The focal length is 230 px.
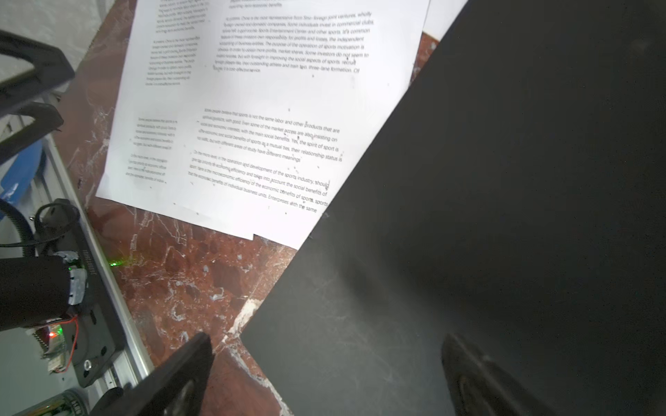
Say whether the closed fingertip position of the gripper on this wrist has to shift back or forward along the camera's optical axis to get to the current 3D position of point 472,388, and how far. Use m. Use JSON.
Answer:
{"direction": "back", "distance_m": 0.019}

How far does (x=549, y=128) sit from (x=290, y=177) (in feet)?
0.53

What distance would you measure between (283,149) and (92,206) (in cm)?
25.9

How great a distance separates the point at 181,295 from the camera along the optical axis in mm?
215

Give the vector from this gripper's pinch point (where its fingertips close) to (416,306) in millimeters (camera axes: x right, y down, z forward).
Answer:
(57, 5, 49)

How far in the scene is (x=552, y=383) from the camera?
0.12m

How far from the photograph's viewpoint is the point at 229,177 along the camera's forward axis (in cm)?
20.5

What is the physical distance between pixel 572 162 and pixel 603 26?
0.221 feet

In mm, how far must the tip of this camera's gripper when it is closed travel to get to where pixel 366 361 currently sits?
76

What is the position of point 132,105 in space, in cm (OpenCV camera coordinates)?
(-21.5, -10.9, 26.3)

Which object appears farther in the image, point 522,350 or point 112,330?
point 112,330

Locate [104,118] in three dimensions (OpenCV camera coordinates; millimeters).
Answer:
(-264, -103, 281)

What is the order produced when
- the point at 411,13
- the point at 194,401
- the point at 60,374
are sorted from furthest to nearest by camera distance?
1. the point at 60,374
2. the point at 411,13
3. the point at 194,401

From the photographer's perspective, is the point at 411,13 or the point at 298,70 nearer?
the point at 411,13

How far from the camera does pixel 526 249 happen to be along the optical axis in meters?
0.13

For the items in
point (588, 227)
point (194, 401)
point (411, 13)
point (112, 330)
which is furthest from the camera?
point (112, 330)

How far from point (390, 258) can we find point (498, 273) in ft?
0.19

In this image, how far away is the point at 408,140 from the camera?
153 mm

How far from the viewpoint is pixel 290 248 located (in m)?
0.18

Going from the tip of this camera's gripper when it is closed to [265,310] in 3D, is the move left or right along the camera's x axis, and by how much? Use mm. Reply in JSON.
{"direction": "left", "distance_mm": 44}

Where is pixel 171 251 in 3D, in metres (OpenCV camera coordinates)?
(-0.146, 0.037, 0.224)

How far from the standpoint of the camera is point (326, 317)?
0.16 m

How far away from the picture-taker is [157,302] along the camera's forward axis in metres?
0.22

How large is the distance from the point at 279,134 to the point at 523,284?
0.18 metres

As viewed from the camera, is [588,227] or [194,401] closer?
[194,401]

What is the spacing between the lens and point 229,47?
0.713 feet

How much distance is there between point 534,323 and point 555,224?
0.05m
